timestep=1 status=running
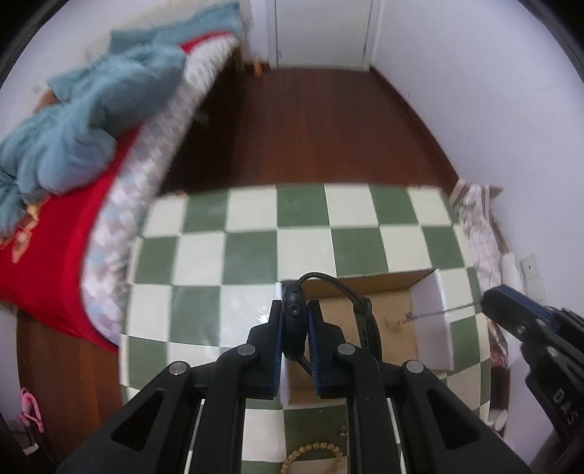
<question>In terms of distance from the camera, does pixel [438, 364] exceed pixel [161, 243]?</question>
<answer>no</answer>
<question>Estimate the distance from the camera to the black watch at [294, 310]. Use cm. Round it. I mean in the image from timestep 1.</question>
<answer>Around 10 cm.</answer>
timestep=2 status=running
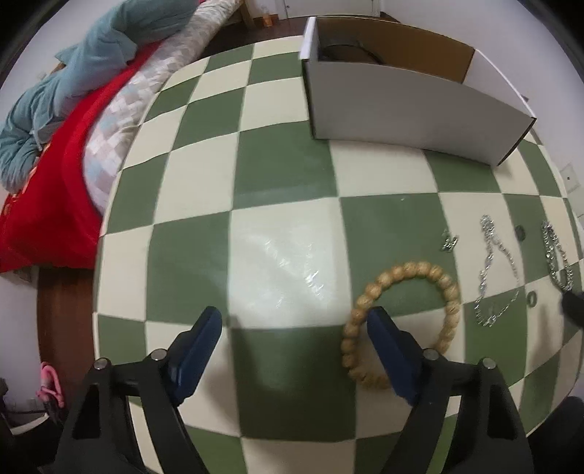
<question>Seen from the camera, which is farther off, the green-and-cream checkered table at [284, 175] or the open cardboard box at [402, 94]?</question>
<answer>The green-and-cream checkered table is the farther one.</answer>
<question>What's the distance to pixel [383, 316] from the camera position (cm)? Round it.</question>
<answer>10 cm.</answer>
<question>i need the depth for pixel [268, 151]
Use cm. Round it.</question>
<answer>It's roughly 16 cm from the lens.</answer>
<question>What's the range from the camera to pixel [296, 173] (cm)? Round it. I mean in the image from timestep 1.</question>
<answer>Depth: 95 cm.</answer>
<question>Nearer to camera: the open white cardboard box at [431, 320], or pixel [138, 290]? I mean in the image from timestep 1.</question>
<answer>The nearer one is the open white cardboard box at [431, 320].</answer>
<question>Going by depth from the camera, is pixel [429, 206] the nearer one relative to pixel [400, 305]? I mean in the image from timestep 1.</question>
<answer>no</answer>
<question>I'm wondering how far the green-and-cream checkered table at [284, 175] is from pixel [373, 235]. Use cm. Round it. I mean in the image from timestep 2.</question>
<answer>Straight line: 8 cm.</answer>
